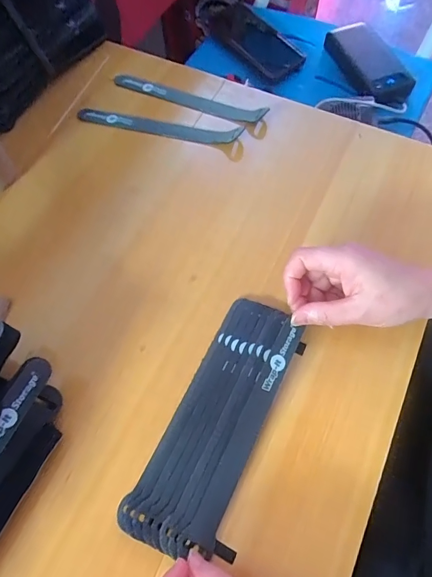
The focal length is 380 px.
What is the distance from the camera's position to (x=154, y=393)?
1.040ft

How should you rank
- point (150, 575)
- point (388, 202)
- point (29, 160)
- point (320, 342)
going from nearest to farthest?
point (150, 575)
point (320, 342)
point (388, 202)
point (29, 160)

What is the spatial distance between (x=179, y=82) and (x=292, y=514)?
514 mm

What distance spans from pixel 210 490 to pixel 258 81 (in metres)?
0.621

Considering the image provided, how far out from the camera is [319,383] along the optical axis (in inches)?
12.46

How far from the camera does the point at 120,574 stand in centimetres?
25.9

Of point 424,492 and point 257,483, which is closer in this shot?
point 257,483

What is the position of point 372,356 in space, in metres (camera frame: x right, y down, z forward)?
(0.132, 0.058, 0.317)

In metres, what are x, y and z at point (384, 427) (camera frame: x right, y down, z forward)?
(0.134, 0.111, 0.300)

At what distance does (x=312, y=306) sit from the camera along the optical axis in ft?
0.994

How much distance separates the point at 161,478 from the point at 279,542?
0.317ft

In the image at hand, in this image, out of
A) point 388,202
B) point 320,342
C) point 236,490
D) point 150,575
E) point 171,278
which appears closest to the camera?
point 150,575

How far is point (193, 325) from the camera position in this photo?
339 mm

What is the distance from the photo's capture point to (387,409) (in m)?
0.304

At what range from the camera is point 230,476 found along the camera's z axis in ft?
0.953

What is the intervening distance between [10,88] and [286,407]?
0.493m

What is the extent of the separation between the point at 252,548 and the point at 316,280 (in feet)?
0.689

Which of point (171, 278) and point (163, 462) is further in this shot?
point (171, 278)

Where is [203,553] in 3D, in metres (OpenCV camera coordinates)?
(-0.008, 0.186, 0.265)

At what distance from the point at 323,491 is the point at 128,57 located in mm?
579

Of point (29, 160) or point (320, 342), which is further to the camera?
point (29, 160)

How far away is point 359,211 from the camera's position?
41.4 centimetres

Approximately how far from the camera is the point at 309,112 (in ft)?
1.469
